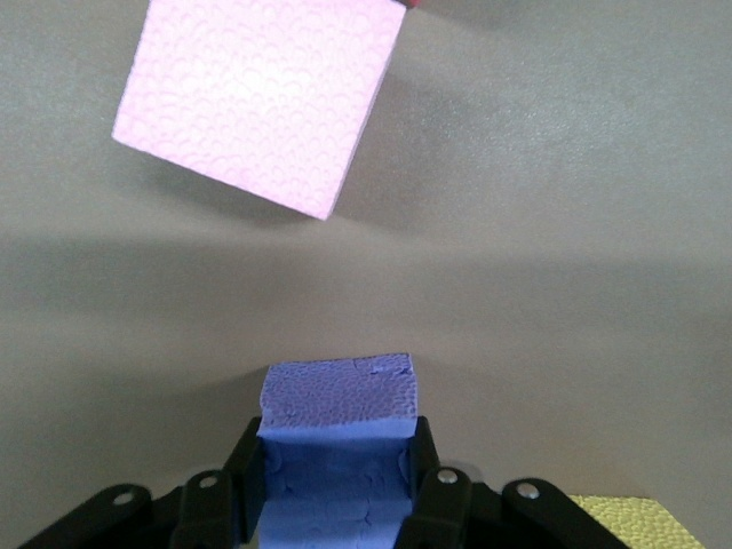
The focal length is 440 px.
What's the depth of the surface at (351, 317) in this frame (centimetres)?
Roughly 18.9 centimetres
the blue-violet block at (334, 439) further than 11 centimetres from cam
Yes
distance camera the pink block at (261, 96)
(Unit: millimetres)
Roughly 111 millimetres
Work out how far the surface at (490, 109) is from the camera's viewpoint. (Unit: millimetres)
Roughly 176 millimetres
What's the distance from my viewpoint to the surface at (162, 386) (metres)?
Roughly 0.191 metres
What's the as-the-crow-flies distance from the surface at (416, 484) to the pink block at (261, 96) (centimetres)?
Roughly 11.2 centimetres
